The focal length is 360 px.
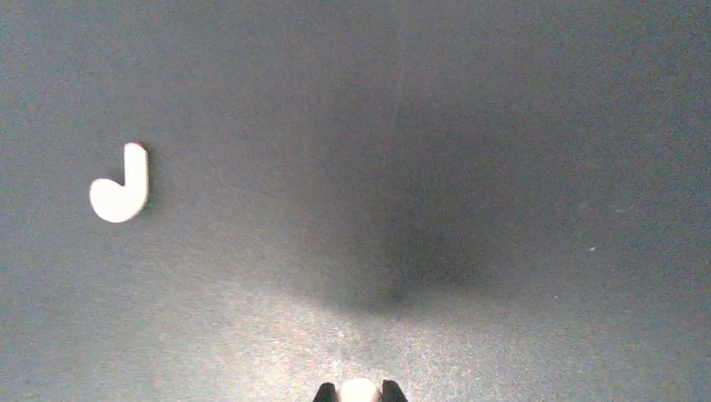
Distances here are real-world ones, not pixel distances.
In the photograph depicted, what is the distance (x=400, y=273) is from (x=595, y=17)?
0.12 m

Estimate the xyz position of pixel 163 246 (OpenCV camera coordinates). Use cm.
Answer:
(-7.7, 1.8, 14.8)

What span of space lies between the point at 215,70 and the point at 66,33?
2.69 inches

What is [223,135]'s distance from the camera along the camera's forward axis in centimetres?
14.5

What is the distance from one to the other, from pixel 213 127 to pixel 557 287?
0.477 ft

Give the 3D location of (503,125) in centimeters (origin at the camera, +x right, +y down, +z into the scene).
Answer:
(5.7, -2.9, 13.4)

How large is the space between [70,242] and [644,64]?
236 millimetres

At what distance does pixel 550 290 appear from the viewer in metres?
0.13

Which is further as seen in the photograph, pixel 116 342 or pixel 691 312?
pixel 116 342

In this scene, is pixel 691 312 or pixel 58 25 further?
pixel 58 25

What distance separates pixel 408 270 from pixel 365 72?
77 millimetres

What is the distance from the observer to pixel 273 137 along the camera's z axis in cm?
14.3

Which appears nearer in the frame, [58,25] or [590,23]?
[590,23]

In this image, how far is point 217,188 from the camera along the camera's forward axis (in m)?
0.14

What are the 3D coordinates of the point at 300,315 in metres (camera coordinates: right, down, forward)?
(-0.020, 0.044, 0.142)

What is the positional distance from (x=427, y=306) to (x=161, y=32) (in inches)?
6.02

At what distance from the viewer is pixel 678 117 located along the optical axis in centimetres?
12.9

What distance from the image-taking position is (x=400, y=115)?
138 mm

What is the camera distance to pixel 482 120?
13.5 centimetres

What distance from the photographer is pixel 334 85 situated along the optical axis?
14.0 cm

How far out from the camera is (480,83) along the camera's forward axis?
0.14 meters
